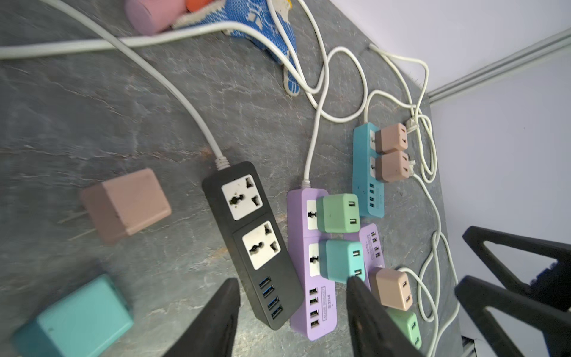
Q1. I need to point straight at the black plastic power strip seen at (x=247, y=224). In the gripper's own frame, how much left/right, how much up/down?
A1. left 40 millimeters, then down 41 millimeters

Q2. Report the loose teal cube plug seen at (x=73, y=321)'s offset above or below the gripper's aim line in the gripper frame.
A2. down 46 millimeters

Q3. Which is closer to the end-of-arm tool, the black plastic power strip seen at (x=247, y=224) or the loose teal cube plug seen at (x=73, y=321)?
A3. the black plastic power strip

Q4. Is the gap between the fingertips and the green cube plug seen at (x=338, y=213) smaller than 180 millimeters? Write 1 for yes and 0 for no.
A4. 1

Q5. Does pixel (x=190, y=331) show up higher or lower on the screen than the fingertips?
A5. lower

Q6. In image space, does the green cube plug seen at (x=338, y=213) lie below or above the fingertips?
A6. above

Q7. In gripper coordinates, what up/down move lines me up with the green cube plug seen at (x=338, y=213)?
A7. down 48 millimeters

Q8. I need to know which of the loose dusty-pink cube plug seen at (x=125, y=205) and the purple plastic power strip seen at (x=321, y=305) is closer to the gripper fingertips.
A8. the loose dusty-pink cube plug

